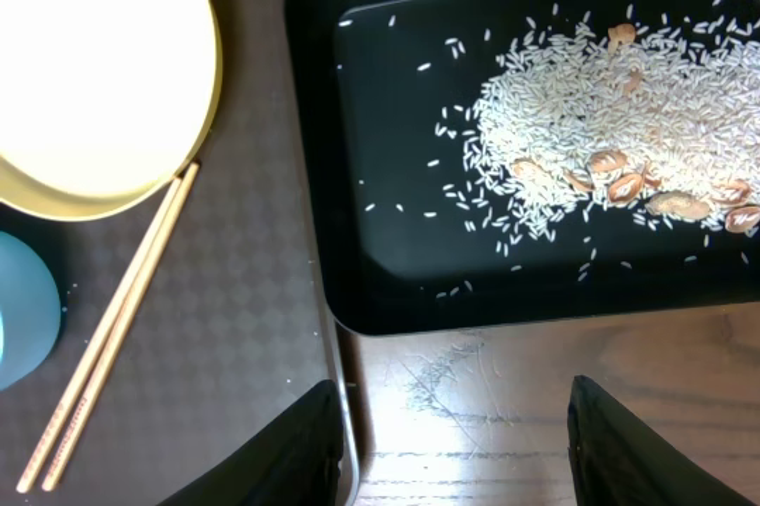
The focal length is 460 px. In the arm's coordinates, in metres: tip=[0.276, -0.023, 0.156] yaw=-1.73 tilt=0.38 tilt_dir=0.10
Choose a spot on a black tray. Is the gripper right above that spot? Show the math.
Black tray: at (399, 257)
Going straight down, the gripper lands at: (477, 296)
Gap right in the image: about -0.045 m
Gap up in the image: about 0.021 m
Image right, in the arm's axes = (cos(yaw), sin(yaw)) = (cos(-1.73), sin(-1.73)) = (-0.159, -0.987)
Image up, in the arm's axes = (-sin(yaw), cos(yaw)) = (0.987, -0.159)
Move = gap right * image right + gap up * image up = -0.045 * (-0.159, -0.987) + 0.021 * (0.987, -0.159) = (0.028, 0.041) m
Goal = tip + move = (0.276, -0.023) + (0.028, 0.041) = (0.304, 0.018) m
Length of the move = sqrt(0.028^2 + 0.041^2) = 0.050 m
Lined up (within 0.02 m)? 0.050 >= 0.02, so no
